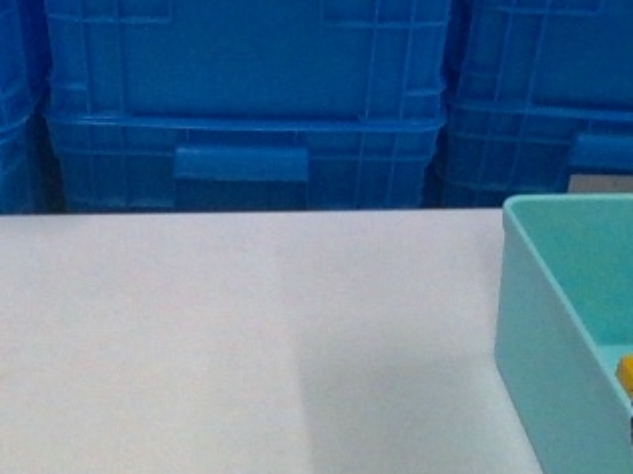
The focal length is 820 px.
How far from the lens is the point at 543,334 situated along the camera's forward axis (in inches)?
15.37

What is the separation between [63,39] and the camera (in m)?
0.575

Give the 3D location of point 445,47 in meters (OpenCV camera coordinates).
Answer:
(0.094, -0.141, 0.605)

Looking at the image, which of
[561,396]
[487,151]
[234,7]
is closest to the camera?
[561,396]

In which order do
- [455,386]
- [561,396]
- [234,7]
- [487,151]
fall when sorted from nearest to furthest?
1. [561,396]
2. [455,386]
3. [234,7]
4. [487,151]

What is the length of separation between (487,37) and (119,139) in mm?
296

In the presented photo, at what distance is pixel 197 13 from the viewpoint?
1.862 ft

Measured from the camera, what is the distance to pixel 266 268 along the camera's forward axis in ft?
1.802

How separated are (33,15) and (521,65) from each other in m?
0.379

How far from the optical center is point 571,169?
0.692 metres

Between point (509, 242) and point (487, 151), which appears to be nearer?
point (509, 242)

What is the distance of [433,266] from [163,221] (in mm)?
195

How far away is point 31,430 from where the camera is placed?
16.42 inches

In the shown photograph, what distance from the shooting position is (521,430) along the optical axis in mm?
435

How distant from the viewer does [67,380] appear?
0.450 m

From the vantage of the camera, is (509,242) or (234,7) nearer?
(509,242)

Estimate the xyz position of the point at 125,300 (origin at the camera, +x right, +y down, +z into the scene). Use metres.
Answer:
(-0.122, 0.040, 0.513)

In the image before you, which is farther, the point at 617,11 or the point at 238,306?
the point at 617,11

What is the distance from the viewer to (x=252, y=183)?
0.640 m

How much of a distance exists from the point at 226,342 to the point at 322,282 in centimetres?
8.6

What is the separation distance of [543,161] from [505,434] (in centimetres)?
32.1

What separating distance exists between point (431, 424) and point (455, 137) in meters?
0.310

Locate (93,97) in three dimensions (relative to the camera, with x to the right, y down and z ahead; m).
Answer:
(-0.169, -0.106, 0.601)
